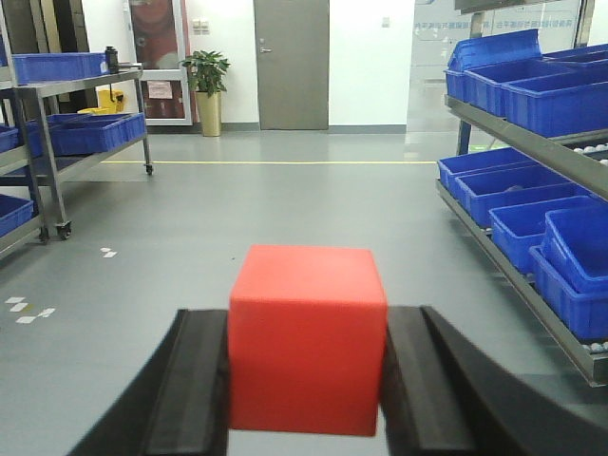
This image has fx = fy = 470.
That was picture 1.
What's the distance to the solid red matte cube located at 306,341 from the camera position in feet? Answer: 0.3 ft, roughly.
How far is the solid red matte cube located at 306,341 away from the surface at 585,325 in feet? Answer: Roughly 5.1 ft.
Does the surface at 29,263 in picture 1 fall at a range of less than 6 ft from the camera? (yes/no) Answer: no
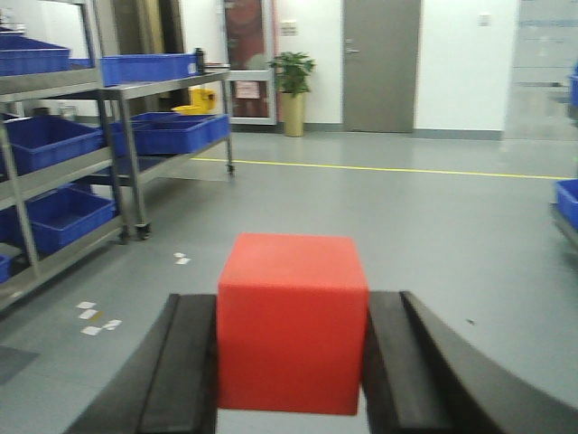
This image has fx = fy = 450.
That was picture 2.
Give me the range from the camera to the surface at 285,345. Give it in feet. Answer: I'd estimate 0.4 ft.
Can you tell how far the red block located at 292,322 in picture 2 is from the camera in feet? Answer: I'd estimate 0.4 ft.
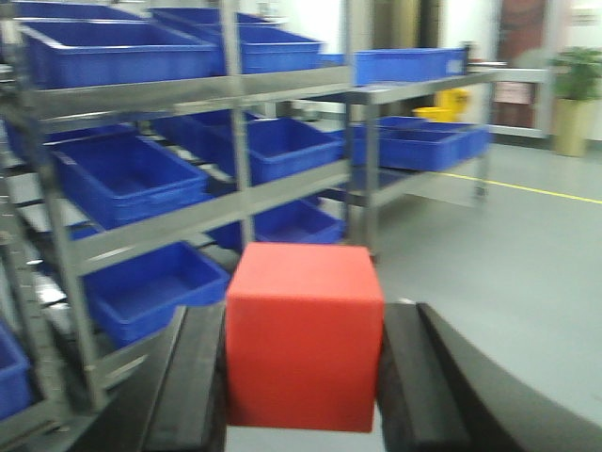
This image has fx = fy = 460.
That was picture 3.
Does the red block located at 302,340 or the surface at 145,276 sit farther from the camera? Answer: It would be the surface at 145,276.
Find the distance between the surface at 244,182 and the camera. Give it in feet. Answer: Roughly 5.6 ft from the viewpoint.
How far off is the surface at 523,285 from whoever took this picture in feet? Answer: The surface at 523,285 sits about 7.0 ft away.
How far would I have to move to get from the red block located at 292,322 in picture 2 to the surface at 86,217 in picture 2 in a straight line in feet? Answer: Estimated: 7.6 ft.
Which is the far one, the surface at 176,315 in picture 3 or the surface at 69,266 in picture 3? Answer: Probably the surface at 69,266 in picture 3.
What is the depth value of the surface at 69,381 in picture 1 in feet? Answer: Approximately 5.1 ft.
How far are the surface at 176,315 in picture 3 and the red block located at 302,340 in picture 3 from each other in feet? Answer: Close to 0.1 ft.
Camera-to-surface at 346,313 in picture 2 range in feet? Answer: Depth: 0.3 ft.
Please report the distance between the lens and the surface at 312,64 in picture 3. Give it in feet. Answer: Its depth is about 5.9 ft.
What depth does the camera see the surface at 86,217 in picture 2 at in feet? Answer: It's roughly 7.3 ft from the lens.
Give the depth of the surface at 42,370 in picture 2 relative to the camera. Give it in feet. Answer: The surface at 42,370 in picture 2 sits about 5.2 ft away.
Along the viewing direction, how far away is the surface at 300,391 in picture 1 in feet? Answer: Roughly 0.3 ft from the viewpoint.
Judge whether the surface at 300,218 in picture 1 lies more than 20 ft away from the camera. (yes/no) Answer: no
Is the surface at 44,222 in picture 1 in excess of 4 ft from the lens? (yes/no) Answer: yes
